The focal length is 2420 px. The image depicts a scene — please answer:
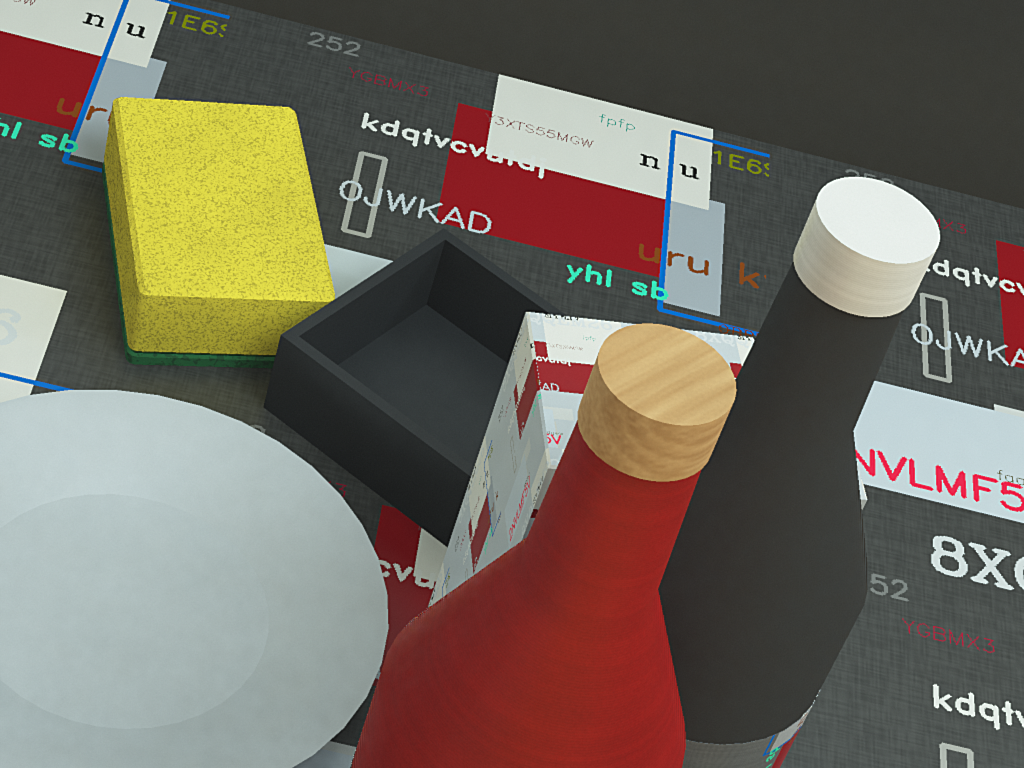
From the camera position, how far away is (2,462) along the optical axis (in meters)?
0.832

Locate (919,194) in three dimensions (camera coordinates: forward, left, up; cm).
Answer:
(109.1, -18.4, 8.5)

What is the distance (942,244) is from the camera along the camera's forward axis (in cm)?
106.9

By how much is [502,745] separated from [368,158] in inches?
19.81

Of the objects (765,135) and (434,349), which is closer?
(434,349)

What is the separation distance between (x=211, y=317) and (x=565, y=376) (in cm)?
21.7

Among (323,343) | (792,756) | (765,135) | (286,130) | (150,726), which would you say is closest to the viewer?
(150,726)

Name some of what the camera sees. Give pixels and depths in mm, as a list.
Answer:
- sponge (211,231): 901 mm

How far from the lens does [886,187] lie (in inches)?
22.44

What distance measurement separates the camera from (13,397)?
0.870m

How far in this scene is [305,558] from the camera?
2.738 feet

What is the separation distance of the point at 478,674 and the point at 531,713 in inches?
0.60

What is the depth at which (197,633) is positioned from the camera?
809 mm

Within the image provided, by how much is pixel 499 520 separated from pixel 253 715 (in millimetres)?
115

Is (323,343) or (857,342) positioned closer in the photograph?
(857,342)

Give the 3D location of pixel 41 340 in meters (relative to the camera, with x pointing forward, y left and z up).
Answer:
(0.894, 0.174, 0.016)

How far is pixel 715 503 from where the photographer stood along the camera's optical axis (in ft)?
1.969

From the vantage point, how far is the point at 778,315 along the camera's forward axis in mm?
577
